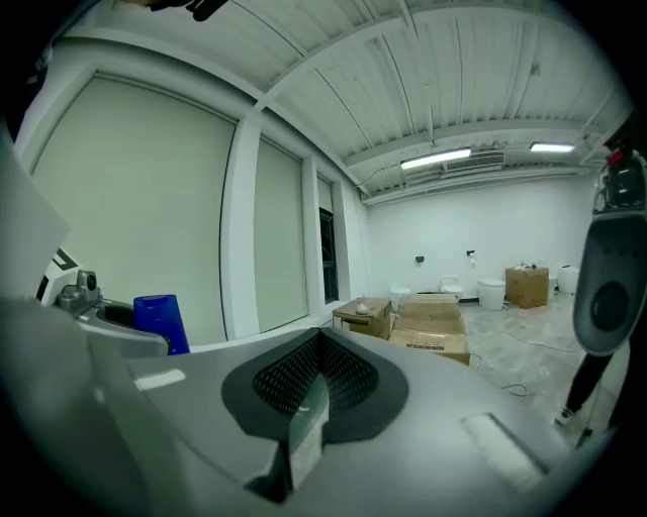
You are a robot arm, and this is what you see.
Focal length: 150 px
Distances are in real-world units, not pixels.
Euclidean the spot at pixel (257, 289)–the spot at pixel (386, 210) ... 326 centimetres.
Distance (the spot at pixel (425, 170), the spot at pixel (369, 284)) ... 262 centimetres.
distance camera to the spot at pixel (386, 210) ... 338 centimetres.
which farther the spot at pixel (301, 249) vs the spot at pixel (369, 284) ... The spot at pixel (369, 284).
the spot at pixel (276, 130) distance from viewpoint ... 138 centimetres.
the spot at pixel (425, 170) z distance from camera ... 250 centimetres.
